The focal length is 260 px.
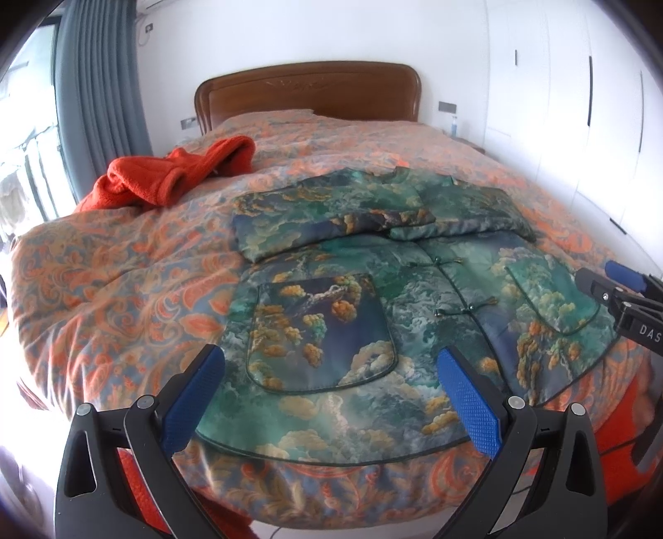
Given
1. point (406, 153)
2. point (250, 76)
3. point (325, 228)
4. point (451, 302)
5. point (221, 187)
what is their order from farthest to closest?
1. point (250, 76)
2. point (406, 153)
3. point (221, 187)
4. point (325, 228)
5. point (451, 302)

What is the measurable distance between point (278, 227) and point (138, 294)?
250mm

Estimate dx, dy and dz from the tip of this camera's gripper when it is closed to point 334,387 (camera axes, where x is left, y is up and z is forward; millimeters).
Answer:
(-5, -60, 71)

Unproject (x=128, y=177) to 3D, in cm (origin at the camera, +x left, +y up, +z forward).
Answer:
(55.5, 27.2, 51.1)

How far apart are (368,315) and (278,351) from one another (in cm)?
9.6

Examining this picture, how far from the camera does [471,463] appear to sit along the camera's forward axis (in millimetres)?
164

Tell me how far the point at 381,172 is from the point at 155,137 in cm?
235.2

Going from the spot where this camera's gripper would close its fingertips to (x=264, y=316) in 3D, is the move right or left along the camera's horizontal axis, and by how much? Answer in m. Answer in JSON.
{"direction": "left", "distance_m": 0.067}

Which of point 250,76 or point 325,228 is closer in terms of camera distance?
point 325,228

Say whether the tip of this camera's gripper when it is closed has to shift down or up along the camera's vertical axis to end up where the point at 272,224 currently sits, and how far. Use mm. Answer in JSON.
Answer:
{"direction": "up", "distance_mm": 116}

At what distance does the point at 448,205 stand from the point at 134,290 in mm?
579

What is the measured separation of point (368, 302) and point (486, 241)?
0.805 ft

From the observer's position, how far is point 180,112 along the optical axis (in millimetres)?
1628

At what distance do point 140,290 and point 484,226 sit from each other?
58.9 cm

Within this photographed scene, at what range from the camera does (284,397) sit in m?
0.196

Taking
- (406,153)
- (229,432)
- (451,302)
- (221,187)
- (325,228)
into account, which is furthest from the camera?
(406,153)

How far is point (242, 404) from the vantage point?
0.190m

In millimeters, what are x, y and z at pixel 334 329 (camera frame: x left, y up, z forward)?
(-6, -52, 245)

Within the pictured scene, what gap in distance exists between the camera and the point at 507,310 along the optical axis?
0.242 metres

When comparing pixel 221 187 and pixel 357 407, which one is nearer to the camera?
pixel 357 407

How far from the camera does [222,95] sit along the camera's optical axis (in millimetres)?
1454

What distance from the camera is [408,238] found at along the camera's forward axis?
0.395 metres

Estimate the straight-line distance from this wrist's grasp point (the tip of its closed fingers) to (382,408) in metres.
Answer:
0.102

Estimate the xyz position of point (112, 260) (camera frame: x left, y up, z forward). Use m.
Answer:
(0.420, 0.029, 0.368)

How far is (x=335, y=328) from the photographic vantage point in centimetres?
24.6

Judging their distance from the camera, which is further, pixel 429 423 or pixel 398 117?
pixel 398 117

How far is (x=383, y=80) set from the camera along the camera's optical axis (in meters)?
1.455
